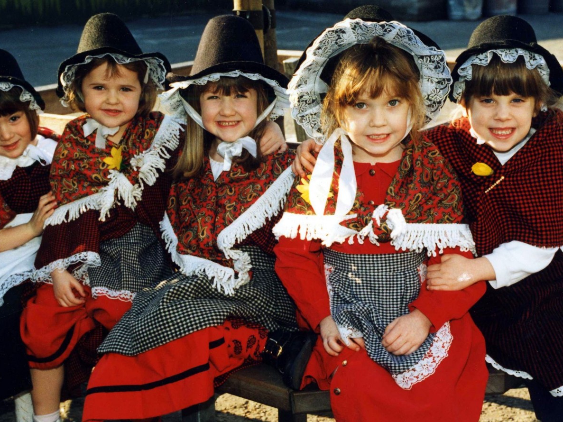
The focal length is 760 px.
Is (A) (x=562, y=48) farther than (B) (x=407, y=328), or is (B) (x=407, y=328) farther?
(A) (x=562, y=48)

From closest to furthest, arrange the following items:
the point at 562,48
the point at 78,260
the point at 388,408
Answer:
1. the point at 388,408
2. the point at 78,260
3. the point at 562,48

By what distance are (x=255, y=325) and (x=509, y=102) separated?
1.07 meters

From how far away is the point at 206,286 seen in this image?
2457 millimetres

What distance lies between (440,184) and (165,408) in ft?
3.55

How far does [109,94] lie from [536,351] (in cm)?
167

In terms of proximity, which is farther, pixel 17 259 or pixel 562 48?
pixel 562 48

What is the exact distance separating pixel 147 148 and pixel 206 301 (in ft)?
2.31

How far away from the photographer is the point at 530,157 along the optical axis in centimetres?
234

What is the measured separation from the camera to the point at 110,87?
107 inches

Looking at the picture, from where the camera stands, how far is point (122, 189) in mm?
2693

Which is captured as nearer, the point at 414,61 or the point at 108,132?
the point at 414,61

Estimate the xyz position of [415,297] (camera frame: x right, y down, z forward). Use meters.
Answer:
(0.41, 0.27, 2.35)

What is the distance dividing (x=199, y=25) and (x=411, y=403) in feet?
42.1

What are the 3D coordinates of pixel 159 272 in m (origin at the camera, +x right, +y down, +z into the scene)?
(-0.44, 0.22, 2.71)

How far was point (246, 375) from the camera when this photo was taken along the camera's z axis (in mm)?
2368

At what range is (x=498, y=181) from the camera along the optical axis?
2354 mm

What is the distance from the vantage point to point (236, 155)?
2.58 metres

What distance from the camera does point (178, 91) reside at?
271cm

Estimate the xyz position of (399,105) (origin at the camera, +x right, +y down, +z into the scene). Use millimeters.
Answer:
(360, -321, 2313)

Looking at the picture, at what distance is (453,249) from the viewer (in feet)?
7.64

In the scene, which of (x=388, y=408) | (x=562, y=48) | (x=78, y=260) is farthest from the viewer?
(x=562, y=48)

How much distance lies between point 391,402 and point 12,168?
5.32 ft
